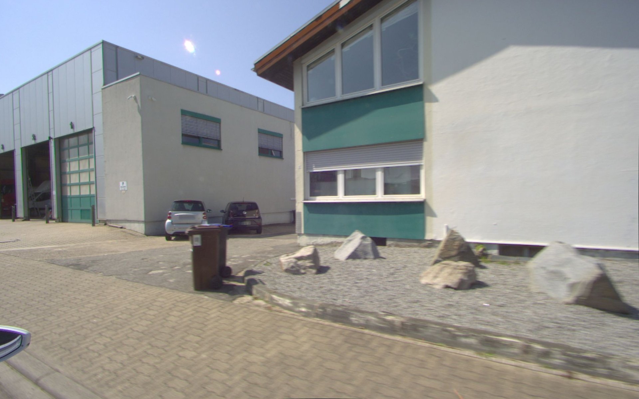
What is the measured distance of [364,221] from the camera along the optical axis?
8.71m

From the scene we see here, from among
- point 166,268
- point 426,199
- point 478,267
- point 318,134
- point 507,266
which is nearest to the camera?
point 478,267

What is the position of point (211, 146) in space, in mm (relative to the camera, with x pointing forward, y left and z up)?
(20877, 6957, 3646)

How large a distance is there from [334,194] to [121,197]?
11265 millimetres

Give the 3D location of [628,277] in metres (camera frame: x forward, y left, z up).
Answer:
(4.92, -4.65, -1.04)

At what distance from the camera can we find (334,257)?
23.0 feet

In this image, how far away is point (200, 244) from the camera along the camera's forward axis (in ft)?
16.1

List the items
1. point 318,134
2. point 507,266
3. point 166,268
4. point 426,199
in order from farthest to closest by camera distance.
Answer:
point 318,134, point 426,199, point 166,268, point 507,266

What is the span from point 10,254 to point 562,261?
12480mm

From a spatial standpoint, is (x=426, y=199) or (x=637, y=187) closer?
(x=637, y=187)

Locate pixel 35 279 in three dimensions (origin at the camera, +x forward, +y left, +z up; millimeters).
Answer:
(6075, 5293, -1330)

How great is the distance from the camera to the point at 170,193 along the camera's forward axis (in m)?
15.3

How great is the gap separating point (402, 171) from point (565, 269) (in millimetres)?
5186

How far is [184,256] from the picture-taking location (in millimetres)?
8400

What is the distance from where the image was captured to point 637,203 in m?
5.88

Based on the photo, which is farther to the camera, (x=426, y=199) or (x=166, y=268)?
(x=426, y=199)

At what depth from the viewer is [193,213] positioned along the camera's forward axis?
12.7 m

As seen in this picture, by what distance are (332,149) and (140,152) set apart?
9629 mm

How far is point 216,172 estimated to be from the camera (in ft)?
57.7

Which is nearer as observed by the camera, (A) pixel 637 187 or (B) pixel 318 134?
(A) pixel 637 187

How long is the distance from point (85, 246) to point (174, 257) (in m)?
4.69

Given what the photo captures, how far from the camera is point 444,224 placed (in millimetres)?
7697

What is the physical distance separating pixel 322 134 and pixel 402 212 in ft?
10.2
